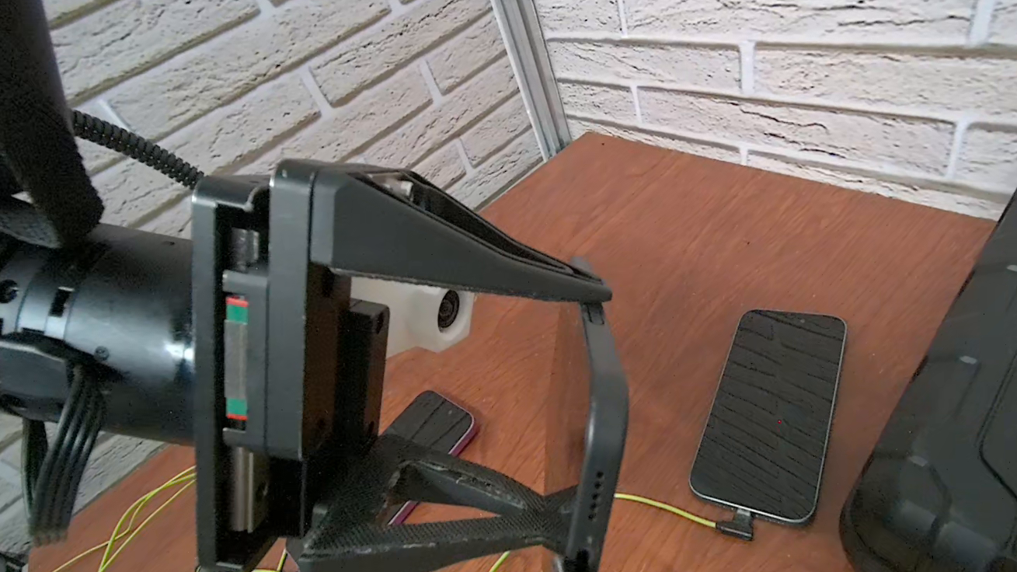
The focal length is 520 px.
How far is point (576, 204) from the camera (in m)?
0.576
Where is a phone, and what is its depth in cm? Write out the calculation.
Pixel: (760, 455)
Edges: (710, 411), (828, 434)
Apparent size = √((828 - 710)² + (434 - 411)²) = 120 px
Actual size ≈ 6.9 cm
Distance = focal length · actual size / apparent size = 520 · 6.9 / 120 = 29.9 cm
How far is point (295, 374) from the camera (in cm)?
11.9
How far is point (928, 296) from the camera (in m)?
0.360
